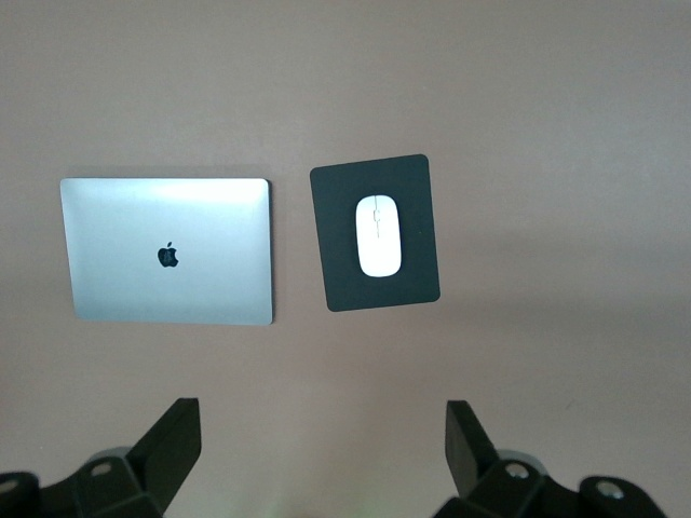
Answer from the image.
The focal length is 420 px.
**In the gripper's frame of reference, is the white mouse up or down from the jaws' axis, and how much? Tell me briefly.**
Offset is 9.5 centimetres up.

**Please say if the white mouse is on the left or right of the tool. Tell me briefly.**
Right, as far as I can tell.

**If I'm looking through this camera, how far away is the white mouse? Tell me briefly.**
Depth: 56.9 centimetres.

